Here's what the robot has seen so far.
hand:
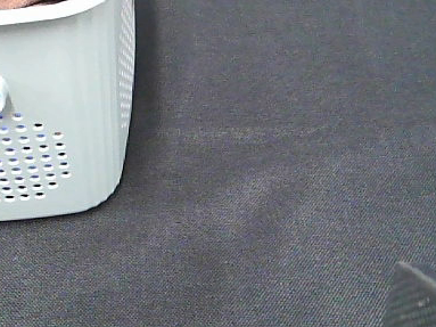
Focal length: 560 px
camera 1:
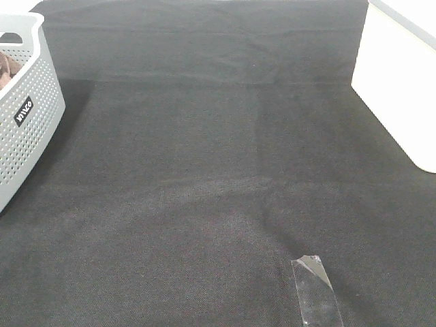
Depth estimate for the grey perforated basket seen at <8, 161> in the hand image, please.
Approx. 13.7 in
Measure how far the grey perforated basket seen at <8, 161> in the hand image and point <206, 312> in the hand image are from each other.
Approx. 6.4 in
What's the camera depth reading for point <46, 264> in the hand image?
Approx. 15.3 in
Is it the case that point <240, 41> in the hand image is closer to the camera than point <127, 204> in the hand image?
No
